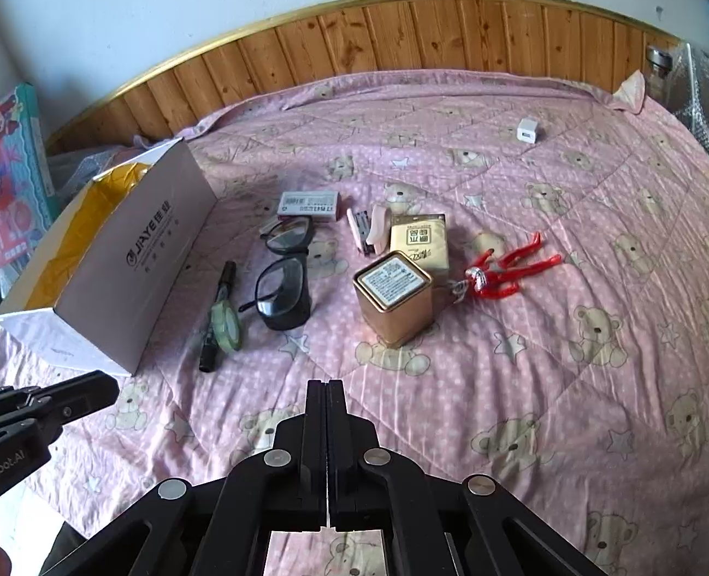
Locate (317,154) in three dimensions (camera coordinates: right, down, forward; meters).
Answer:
(-0.055, -0.208, 0.492)

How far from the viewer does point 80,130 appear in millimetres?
692

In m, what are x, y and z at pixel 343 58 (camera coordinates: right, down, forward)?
(-0.009, -0.479, 0.584)

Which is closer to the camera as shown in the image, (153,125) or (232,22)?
(232,22)

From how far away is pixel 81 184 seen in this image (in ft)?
2.130

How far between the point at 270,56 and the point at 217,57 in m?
0.126

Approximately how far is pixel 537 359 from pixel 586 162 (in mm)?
341

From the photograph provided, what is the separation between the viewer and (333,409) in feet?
0.315

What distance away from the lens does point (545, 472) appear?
6.86 inches

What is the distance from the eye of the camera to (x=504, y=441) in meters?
0.198

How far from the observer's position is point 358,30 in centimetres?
53.1

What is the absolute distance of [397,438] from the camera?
8.58 inches

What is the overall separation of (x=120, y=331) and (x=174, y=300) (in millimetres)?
85

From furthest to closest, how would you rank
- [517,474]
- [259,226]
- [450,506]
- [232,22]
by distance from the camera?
[232,22] > [259,226] > [517,474] > [450,506]

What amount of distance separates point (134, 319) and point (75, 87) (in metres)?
0.871

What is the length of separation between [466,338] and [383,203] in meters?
0.200

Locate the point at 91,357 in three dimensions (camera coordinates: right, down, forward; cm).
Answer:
(-27.7, 7.2, 27.1)

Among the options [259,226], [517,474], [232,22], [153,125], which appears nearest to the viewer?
[517,474]

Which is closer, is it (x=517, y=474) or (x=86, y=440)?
(x=517, y=474)

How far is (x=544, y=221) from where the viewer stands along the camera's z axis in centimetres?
32.2

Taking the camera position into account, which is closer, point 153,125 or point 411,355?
point 411,355

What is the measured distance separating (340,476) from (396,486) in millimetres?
14

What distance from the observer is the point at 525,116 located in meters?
0.487
